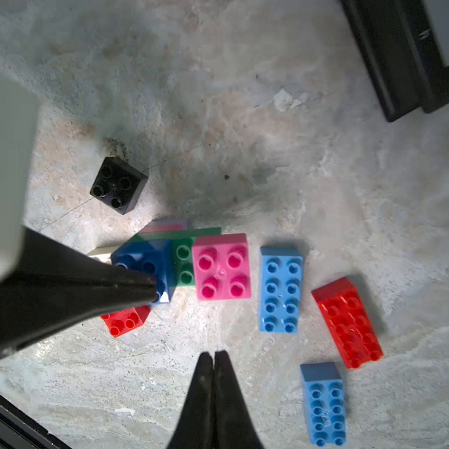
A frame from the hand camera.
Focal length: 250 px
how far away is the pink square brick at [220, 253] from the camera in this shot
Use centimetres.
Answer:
roughly 13.9 cm
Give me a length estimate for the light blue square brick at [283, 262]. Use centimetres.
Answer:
roughly 6.6 cm
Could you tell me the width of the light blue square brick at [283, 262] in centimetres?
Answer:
roughly 3.1 cm
